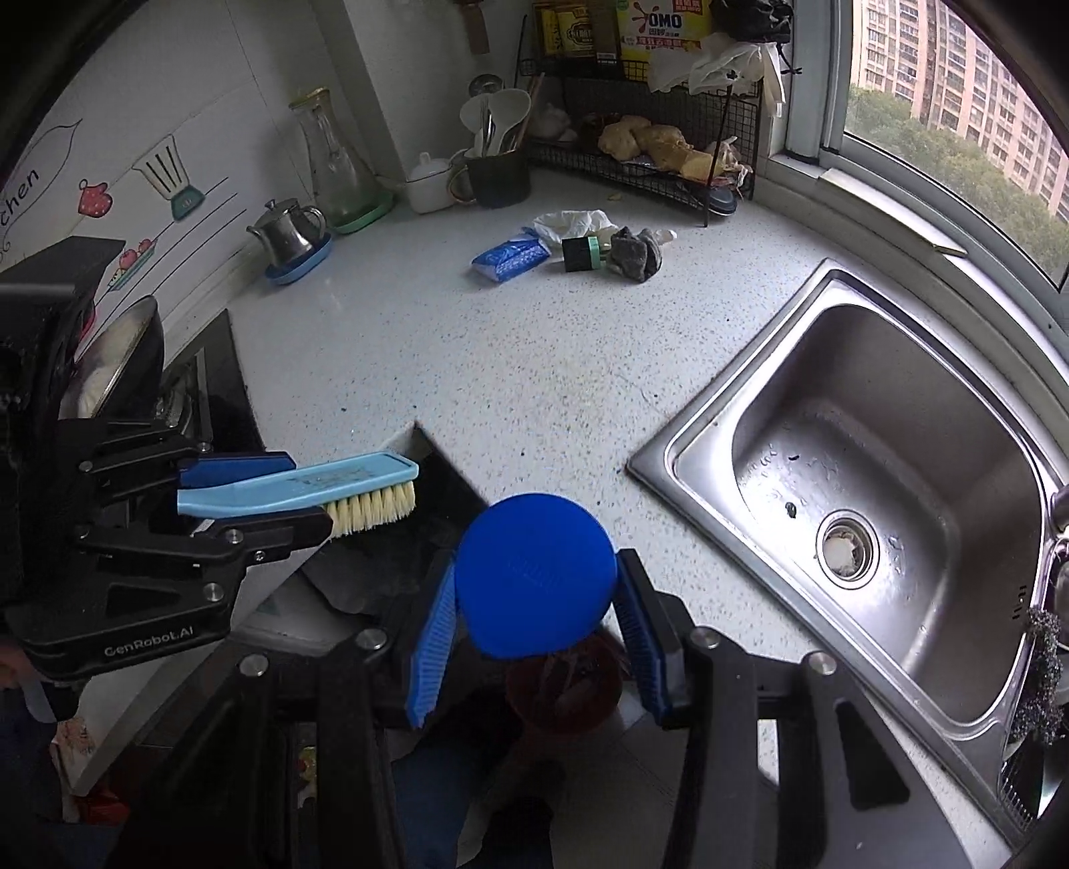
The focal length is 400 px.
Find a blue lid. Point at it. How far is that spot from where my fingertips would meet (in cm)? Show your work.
Where the fingertips would meet: at (541, 566), depth: about 12.9 cm
Blue lid: at (536, 562), depth: about 10.4 cm
Forward = object depth - fingertip depth = 10.4 - 12.9 = -2.5 cm
Right of the fingertips: about -0.2 cm
Down from the fingertips: about -0.8 cm
Total distance = sqrt(forward^2 + right^2 + down^2) = sqrt((-2.5)^2 + (-0.2)^2 + (-0.8)^2) = 2.6 cm
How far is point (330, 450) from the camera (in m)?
0.331
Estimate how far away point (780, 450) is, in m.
0.476
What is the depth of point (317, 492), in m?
0.146
